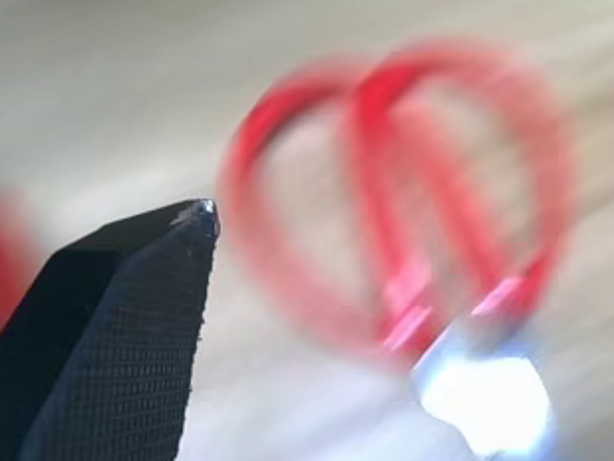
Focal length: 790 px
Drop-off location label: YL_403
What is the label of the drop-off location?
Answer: YL_403
Tell me the distance from the viewpoint to the red handles at <376, 159>. Give it in cm.
Answer: 21.7 cm
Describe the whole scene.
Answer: A black, textured gripper finger comes in from the lower left, with a blurry patch of red at the left edge. Beyond it, out of focus, are two red loops that look like scissor handles, joined to a shiny part with a very bright white glare. The background is a pale, blurry surface in grey and beige tones.
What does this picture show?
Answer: A blurry close-up of what looks like a pair of scissors with red looped handles on a pale surface, with a dark gripper finger at the lower left.
Pixel <215, 102> and pixel <265, 424>: which of them is farther from the lens?
Answer: Pixel <215, 102>
